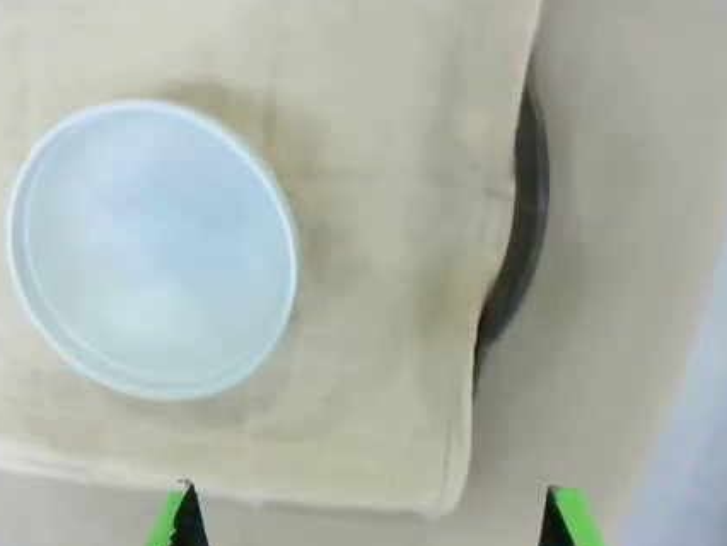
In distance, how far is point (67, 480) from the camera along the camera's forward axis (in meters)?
0.333

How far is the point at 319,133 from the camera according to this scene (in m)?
0.241

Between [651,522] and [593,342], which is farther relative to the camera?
[651,522]

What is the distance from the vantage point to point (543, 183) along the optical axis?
210 mm

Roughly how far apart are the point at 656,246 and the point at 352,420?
6.33 inches

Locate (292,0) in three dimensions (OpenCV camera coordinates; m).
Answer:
(-0.027, -0.106, 0.224)

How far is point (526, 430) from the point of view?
0.293 metres

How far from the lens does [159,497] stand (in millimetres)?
331

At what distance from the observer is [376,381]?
0.283 m

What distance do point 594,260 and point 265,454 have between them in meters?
0.178

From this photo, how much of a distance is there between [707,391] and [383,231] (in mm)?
1319

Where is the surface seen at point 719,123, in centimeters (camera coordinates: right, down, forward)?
(15.0, -6.7, 22.9)

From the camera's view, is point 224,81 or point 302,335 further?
point 302,335

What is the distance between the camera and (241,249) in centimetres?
25.6

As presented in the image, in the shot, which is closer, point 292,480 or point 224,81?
point 224,81

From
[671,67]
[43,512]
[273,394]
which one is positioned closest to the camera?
[671,67]

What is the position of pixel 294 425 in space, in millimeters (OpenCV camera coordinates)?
(-33, 72, 288)

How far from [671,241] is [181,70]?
0.718 feet

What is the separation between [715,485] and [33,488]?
1582 millimetres

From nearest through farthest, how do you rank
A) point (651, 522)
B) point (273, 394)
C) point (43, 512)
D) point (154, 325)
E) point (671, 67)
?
point (671, 67), point (154, 325), point (273, 394), point (43, 512), point (651, 522)

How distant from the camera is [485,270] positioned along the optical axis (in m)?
0.244

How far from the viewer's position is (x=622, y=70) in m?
0.226

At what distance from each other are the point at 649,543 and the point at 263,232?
1.631 metres
